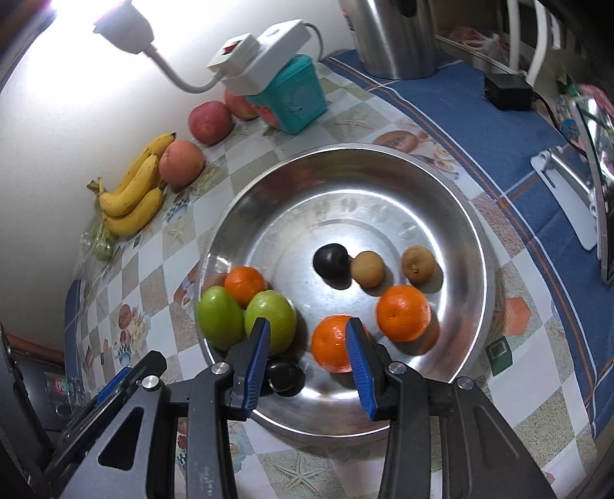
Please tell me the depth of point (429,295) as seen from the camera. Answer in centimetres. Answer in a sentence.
The camera is 15.4 cm from point (429,295).
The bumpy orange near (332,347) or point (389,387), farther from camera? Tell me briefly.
The bumpy orange near (332,347), by depth.
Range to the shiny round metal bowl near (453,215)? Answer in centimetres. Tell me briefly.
Roughly 14.3 cm from the viewpoint.
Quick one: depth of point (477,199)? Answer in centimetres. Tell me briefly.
15.9 cm.
